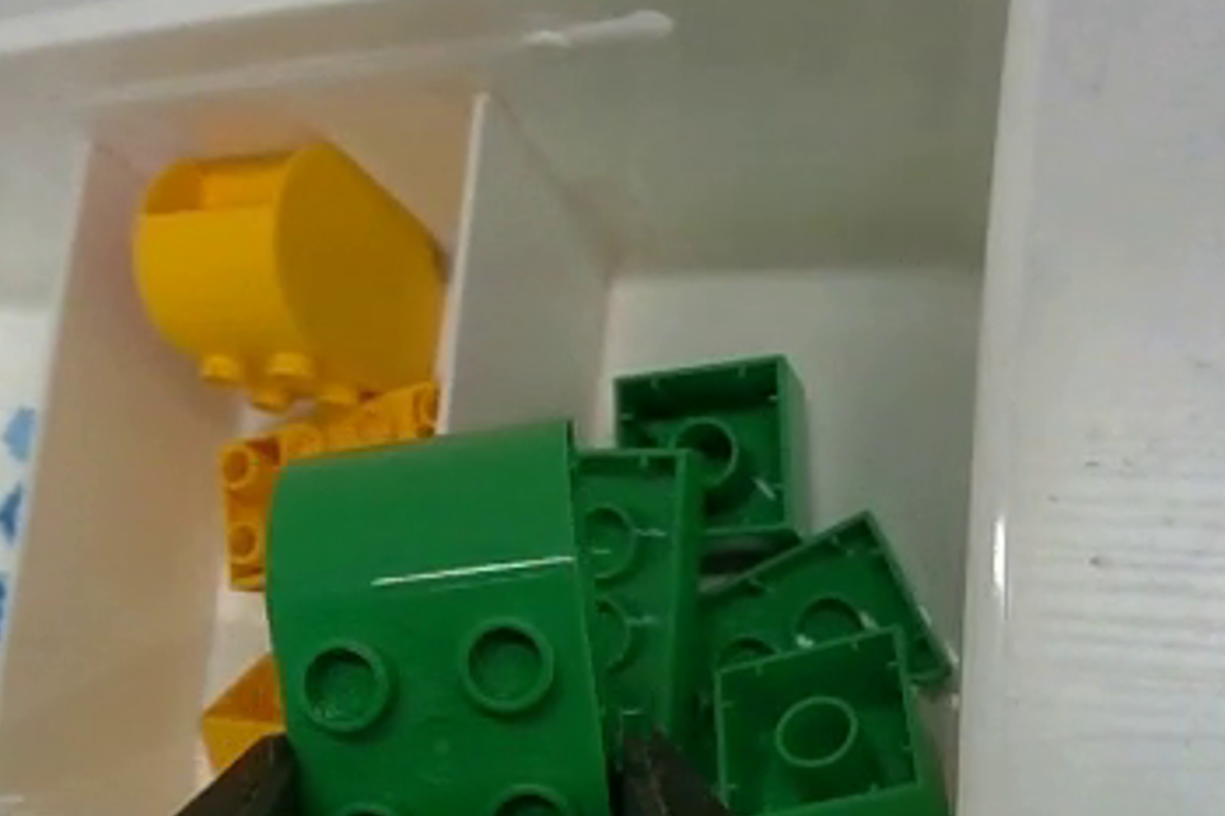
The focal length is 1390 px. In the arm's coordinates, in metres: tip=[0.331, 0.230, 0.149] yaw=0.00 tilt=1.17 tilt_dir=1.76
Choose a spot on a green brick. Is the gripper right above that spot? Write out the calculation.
Green brick: pixel (834, 779)
Spot straight below the gripper: (469, 766)
Error right in the image ≈ 0.022 m
Error up in the image ≈ 0.005 m
Image right, in the arm's axes = (cos(yaw), sin(yaw)) = (cos(0.00), sin(0.00)) = (1.000, 0.000)
Image up, in the arm's axes = (-sin(yaw), cos(yaw)) = (0.000, 1.000)
Move = error right × image right + error up × image up = 0.022 × (1.000, 0.000) + 0.005 × (0.000, 1.000) = (0.022, 0.005) m
New position = tip + move = (0.331, 0.230) + (0.022, 0.005) = (0.353, 0.235) m
Length of the move = √(0.022² + 0.005²) = 0.023 m
Lined up (within 0.02 m)? 0.023 ≥ 0.02, so no
